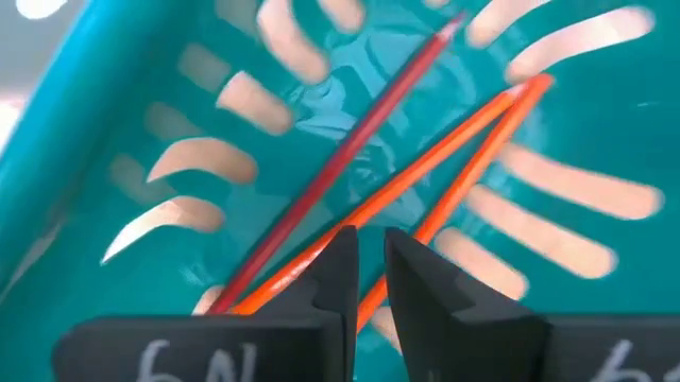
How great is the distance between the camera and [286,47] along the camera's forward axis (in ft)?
0.391

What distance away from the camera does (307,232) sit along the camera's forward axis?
5.22 inches

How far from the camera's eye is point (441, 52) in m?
0.130

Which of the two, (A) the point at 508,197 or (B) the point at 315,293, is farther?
(A) the point at 508,197

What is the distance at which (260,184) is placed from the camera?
5.04 inches

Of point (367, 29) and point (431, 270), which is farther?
point (367, 29)

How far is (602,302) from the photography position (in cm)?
12.8

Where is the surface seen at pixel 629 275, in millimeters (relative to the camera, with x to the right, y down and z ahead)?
(108, 32, 126)

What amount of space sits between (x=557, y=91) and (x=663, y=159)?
0.044m

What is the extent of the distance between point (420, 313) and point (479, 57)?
10.4 centimetres

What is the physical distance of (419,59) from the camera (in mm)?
129

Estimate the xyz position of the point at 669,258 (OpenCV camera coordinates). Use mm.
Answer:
(117, 24, 120)

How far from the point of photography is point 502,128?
136mm

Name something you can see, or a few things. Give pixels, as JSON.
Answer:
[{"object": "teal basket", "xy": [96, 126]}]

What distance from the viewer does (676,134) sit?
0.400 ft

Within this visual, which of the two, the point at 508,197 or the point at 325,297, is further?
the point at 508,197

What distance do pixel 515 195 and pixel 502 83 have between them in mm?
47

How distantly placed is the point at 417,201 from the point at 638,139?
0.281 feet
